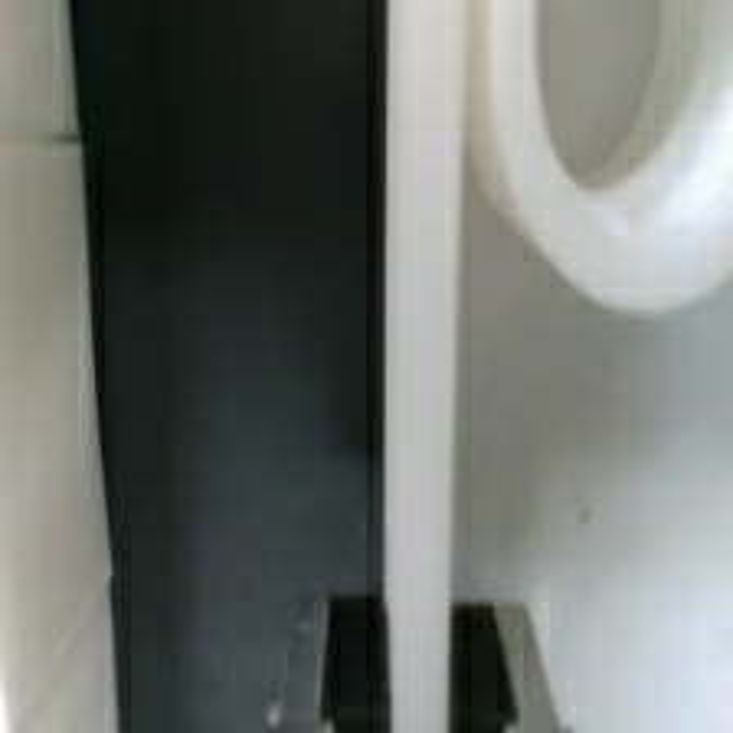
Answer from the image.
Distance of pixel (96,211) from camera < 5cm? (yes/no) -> no
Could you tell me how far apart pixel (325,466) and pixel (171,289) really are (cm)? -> 3.6cm
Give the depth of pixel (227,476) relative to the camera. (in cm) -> 10.7cm
